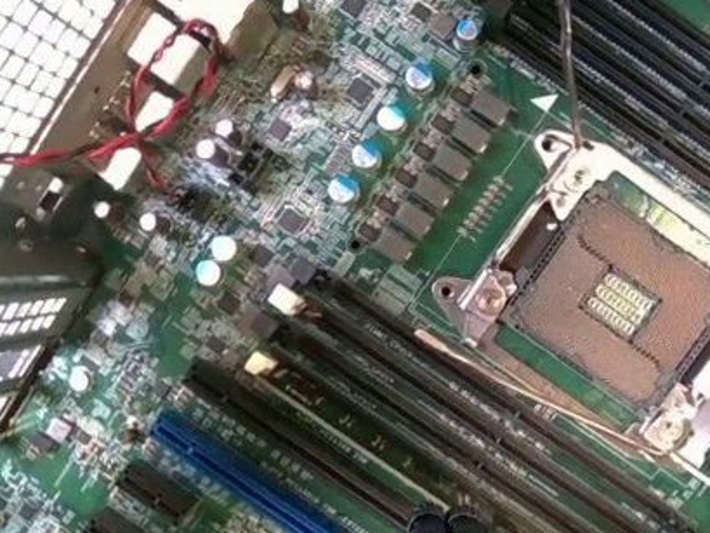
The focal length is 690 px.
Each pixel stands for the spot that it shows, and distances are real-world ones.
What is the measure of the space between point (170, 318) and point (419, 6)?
0.418ft

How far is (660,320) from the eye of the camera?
0.689ft

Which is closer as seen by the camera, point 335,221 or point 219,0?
point 219,0

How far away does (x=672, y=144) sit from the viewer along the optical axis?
208mm

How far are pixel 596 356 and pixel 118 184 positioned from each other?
0.157 metres

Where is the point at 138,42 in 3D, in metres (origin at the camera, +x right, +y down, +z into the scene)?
(-0.060, -0.062, 0.199)

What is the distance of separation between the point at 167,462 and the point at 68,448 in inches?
1.35

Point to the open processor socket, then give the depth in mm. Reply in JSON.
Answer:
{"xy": [622, 297], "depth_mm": 212}

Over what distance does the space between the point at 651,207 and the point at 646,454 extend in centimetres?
7.8

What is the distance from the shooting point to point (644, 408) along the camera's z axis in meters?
0.209

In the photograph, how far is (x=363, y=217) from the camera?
0.221m

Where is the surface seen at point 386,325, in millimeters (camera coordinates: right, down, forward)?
(10, 19, 214)

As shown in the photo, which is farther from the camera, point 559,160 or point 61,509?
point 61,509

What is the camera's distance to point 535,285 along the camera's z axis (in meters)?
0.213

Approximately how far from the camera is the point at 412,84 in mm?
212

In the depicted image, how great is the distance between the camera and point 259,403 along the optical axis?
0.217m

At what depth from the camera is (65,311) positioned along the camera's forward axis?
0.223 meters

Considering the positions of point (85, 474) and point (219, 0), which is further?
point (85, 474)
